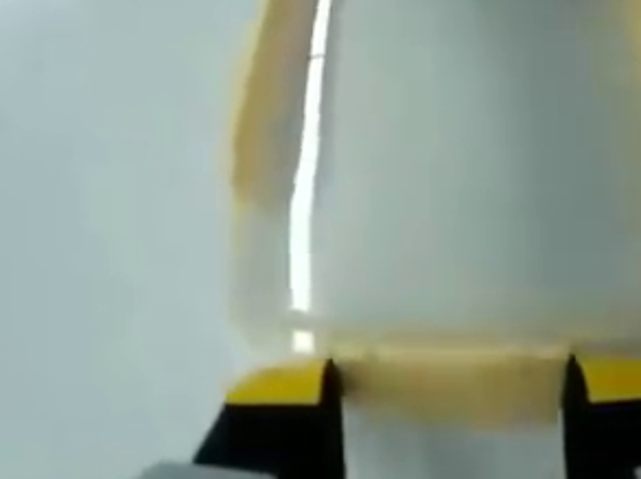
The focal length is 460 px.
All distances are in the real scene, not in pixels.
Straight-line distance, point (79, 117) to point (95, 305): 0.086 m.
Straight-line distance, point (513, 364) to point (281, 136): 0.097 m.
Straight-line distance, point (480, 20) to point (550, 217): 0.073 m.
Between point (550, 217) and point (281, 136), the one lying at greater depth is point (281, 136).
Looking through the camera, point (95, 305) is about 0.163 m away.
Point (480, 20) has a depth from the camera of 0.139 m.
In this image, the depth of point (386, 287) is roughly 0.127 m.
